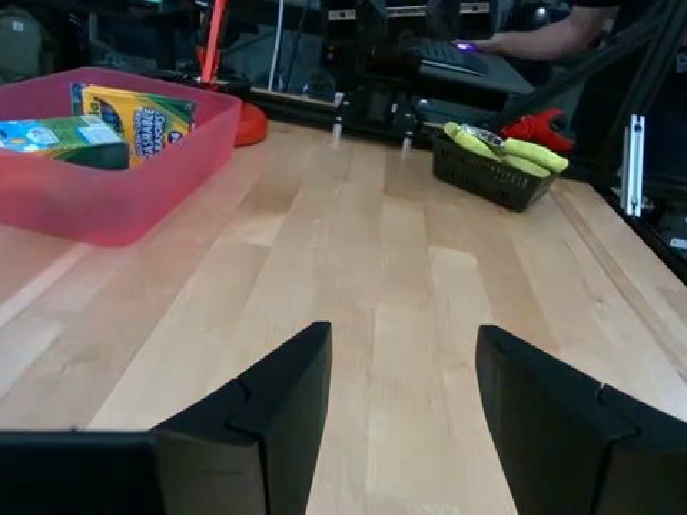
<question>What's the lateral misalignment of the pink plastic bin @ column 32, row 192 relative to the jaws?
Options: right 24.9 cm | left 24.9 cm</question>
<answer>left 24.9 cm</answer>
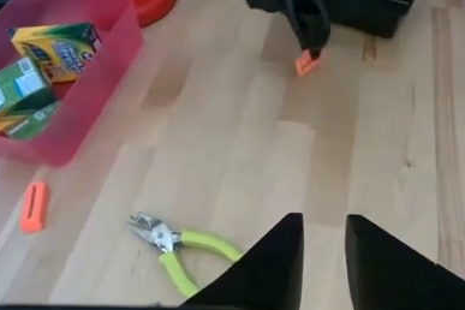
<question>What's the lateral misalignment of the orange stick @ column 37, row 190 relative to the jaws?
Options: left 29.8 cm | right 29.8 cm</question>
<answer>left 29.8 cm</answer>
